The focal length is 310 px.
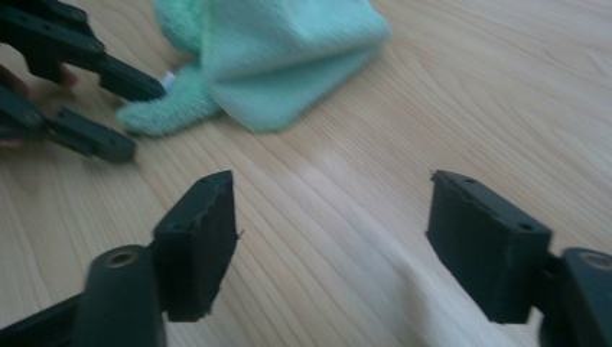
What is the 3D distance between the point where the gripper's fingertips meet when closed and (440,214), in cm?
3.8

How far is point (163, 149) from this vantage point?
0.191 metres

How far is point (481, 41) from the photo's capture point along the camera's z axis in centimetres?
20.0

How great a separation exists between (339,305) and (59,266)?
0.144 meters

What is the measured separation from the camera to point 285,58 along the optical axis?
0.174 metres

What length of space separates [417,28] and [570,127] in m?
0.112

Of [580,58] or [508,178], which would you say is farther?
[580,58]

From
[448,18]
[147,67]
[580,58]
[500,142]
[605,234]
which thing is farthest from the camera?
[147,67]

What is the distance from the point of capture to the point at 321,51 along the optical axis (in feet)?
0.582

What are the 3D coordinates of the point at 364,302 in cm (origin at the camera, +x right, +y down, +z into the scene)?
(2.5, 5.4, 13.0)

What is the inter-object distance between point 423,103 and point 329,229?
9.3 centimetres

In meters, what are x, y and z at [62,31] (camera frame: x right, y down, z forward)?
(-0.141, -0.083, 0.181)

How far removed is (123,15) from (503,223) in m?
0.343

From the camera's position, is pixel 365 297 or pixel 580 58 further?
pixel 580 58

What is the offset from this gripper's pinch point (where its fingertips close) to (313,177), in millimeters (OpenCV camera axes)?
(-4, -4, 53)

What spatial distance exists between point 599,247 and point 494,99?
0.087 m

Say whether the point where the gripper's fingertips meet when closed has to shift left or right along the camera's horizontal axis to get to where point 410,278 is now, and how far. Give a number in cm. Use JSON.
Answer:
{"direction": "right", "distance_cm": 3.6}

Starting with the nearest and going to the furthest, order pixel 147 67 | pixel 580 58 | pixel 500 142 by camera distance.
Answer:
pixel 500 142 < pixel 580 58 < pixel 147 67

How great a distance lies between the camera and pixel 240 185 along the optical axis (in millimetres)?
169

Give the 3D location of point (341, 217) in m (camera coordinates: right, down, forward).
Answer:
(0.017, 0.021, 0.151)

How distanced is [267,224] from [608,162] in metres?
0.163

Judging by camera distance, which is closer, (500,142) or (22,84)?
(500,142)

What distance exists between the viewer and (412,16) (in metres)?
0.223

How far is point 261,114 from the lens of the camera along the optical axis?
0.183 meters

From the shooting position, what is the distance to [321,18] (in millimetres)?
179

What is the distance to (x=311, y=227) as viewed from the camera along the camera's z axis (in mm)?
151

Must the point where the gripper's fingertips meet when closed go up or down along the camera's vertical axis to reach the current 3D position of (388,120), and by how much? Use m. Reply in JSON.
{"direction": "up", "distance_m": 0.036}
